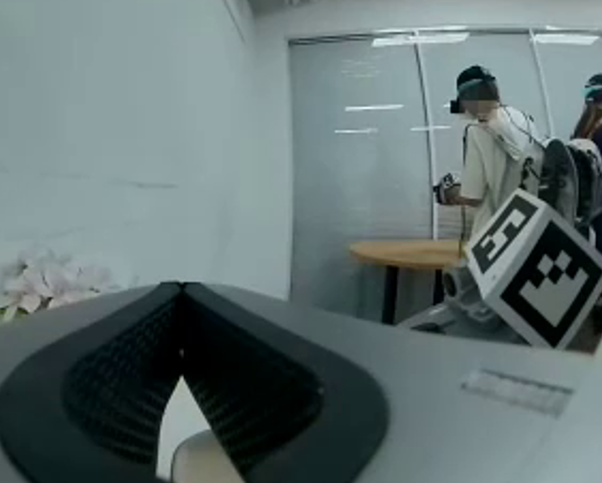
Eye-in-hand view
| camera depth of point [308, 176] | 8.2 ft. |
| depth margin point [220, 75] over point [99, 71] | 2.9 ft. |
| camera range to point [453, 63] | 7.9 ft. |
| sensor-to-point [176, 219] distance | 3.2 ft. |
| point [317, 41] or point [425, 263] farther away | Point [317, 41]. |
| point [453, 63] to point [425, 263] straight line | 5.9 ft. |
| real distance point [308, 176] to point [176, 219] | 5.4 ft. |
